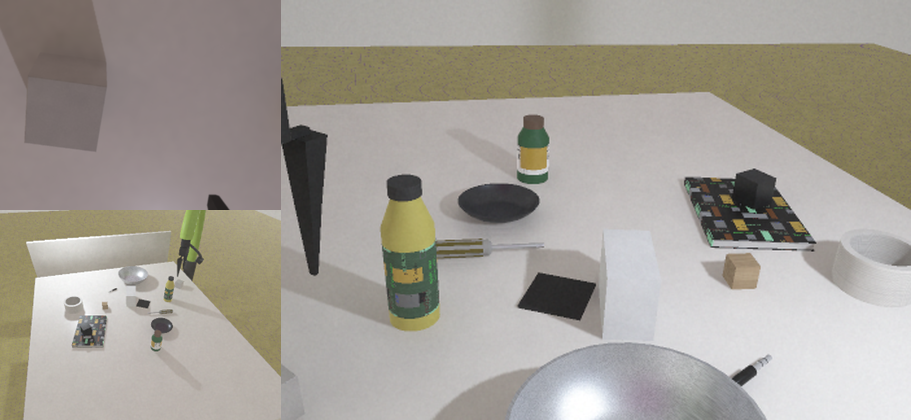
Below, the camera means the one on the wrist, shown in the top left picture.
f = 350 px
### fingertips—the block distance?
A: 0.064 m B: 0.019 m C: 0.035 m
A

